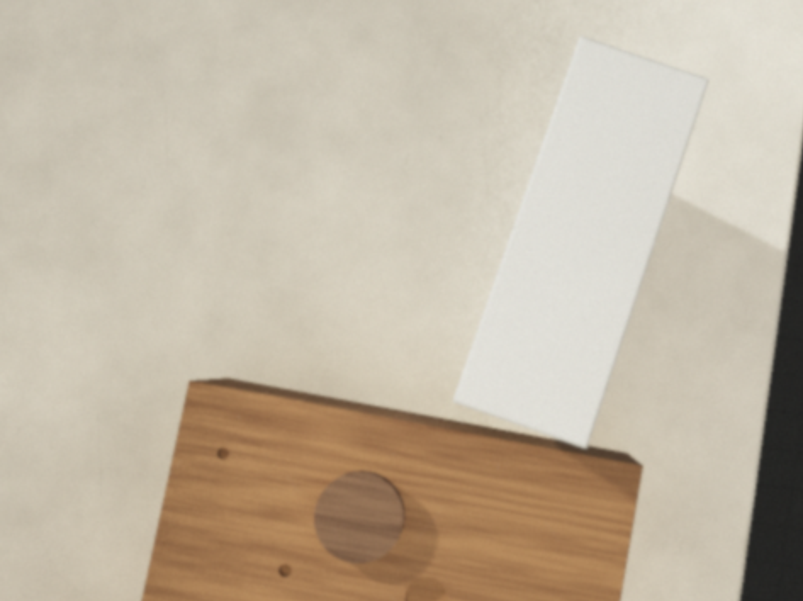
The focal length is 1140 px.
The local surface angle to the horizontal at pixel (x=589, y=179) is 0 degrees.
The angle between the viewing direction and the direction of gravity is 6 degrees.
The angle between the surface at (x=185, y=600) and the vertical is 90 degrees.
